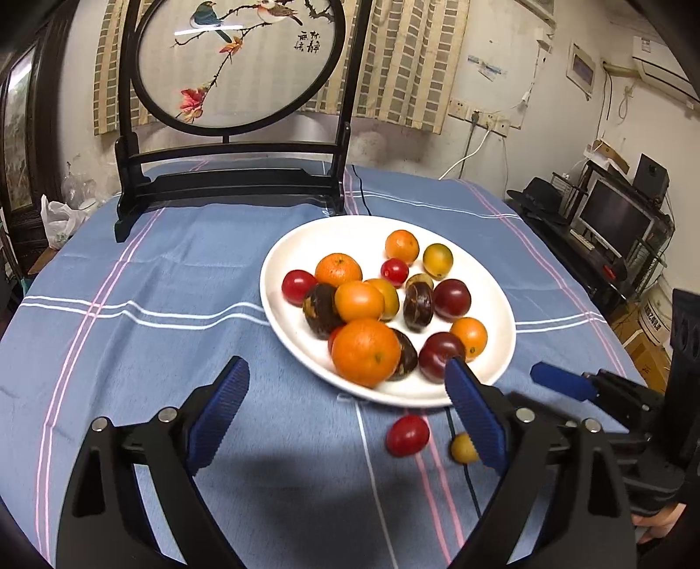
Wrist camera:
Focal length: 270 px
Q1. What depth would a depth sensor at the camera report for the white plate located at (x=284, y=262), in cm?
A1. 26.5 cm

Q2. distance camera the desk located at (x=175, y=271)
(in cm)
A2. 25.8 cm

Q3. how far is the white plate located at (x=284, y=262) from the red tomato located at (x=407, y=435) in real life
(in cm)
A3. 19.3 cm

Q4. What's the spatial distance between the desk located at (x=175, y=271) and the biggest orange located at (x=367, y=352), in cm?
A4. 23.6 cm

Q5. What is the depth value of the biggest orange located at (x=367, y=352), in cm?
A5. 15.5 cm

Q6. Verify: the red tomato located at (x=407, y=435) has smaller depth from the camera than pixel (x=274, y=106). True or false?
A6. true

